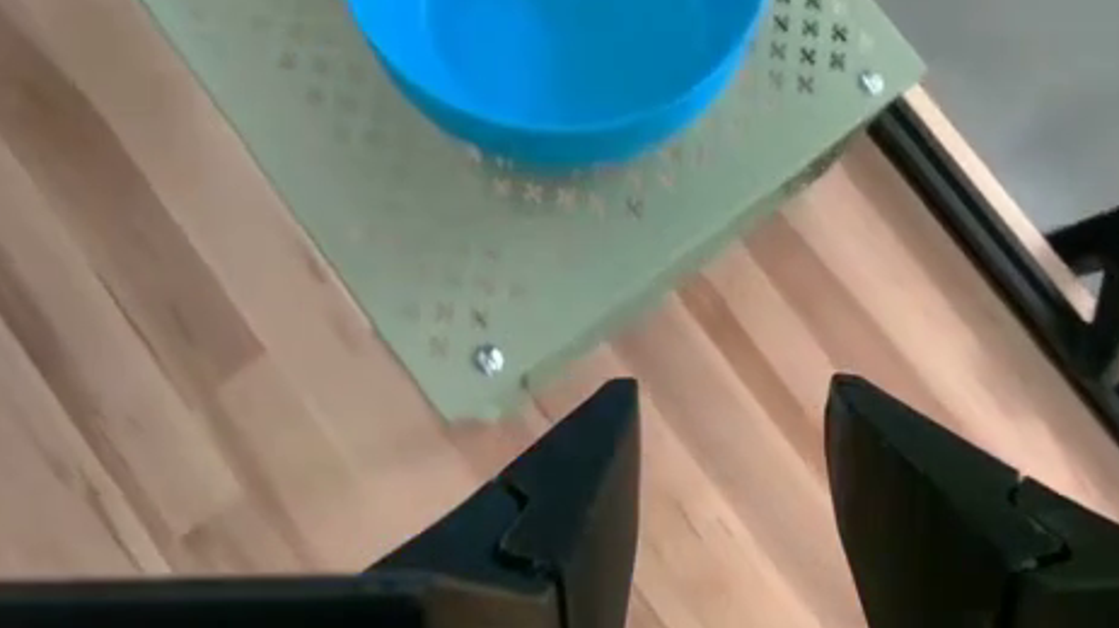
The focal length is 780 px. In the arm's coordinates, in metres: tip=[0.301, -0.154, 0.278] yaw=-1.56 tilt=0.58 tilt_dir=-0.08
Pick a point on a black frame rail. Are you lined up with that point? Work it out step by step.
Black frame rail: at (1016, 252)
Where the gripper would land: (651, 436)
Gap right in the picture ≈ 0.195 m
Gap up in the picture ≈ 0.098 m
Picture right, in the arm's axes = (cos(yaw), sin(yaw)) = (cos(-1.56), sin(-1.56)) = (0.011, -1.000)
Picture up, in the arm's axes = (-sin(yaw), cos(yaw)) = (1.000, 0.011)
Move = gap right × picture right + gap up × picture up = 0.195 × (0.011, -1.000) + 0.098 × (1.000, 0.011) = (0.100, -0.194) m
Goal = tip + move = (0.301, -0.154) + (0.100, -0.194) = (0.401, -0.348) m
Length of the move = √(0.100² + (-0.194)²) = 0.218 m
Lined up (within 0.02 m)? 0.218 ≥ 0.02, so no
